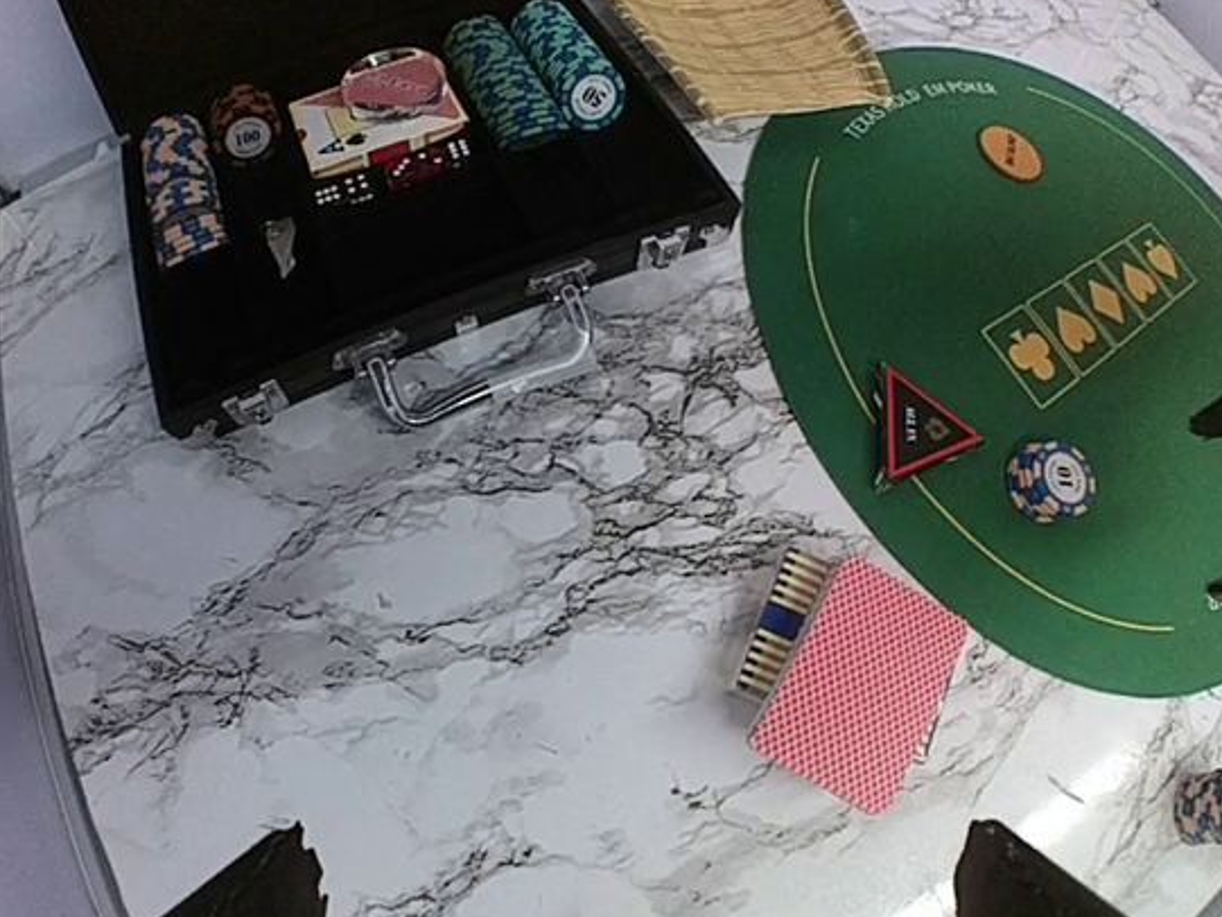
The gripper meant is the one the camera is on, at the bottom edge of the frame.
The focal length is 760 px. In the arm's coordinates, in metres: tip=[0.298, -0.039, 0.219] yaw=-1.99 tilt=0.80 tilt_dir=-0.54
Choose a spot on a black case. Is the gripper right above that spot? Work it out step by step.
Black case: at (179, 12)
Where the gripper would land: (577, 800)
Offset right in the image ≈ -0.225 m
Offset up in the image ≈ 0.364 m
Image right, in the arm's axes = (cos(yaw), sin(yaw)) = (cos(-1.99), sin(-1.99)) = (-0.407, -0.913)
Image up, in the arm's axes = (-sin(yaw), cos(yaw)) = (0.913, -0.407)
Move = offset right · image right + offset up · image up = -0.225 · (-0.407, -0.913) + 0.364 · (0.913, -0.407) = (0.424, 0.057) m
Goal = tip + move = (0.298, -0.039) + (0.424, 0.057) = (0.722, 0.018) m
Distance to move = √(0.424² + 0.057²) = 0.428 m
Lined up (within 0.02 m)? 0.428 ≥ 0.02, so no
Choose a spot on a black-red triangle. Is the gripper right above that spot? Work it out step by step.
Black-red triangle: at (927, 434)
Where the gripper would land: (577, 800)
Offset right in the image ≈ 0.169 m
Offset up in the image ≈ 0.162 m
Image right, in the arm's axes = (cos(yaw), sin(yaw)) = (cos(-1.99), sin(-1.99)) = (-0.407, -0.913)
Image up, in the arm's axes = (-sin(yaw), cos(yaw)) = (0.913, -0.407)
Move = offset right · image right + offset up · image up = 0.169 · (-0.407, -0.913) + 0.162 · (0.913, -0.407) = (0.079, -0.220) m
Goal = tip + move = (0.298, -0.039) + (0.079, -0.220) = (0.377, -0.259) m
Distance to move = √(0.079² + (-0.220)²) = 0.234 m
Lined up (within 0.02 m)? 0.234 ≥ 0.02, so no
